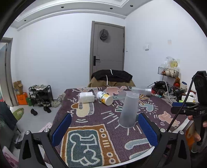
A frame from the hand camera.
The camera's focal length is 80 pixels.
In this image, the depth of the point at (66, 39) is roughly 1.417 m.
Out of the frosted translucent cup located at (129, 110) and the tipped yellow-and-white canister located at (105, 99), the one further from the camera is the tipped yellow-and-white canister.
The tissue pack located at (86, 97) is at a depth of 0.493 m.
Out of the patterned tablecloth located at (90, 136) and the point at (86, 110), closest to the camera is the patterned tablecloth located at (90, 136).
The estimated depth of the point at (113, 51) from the camera is 1.832 m.
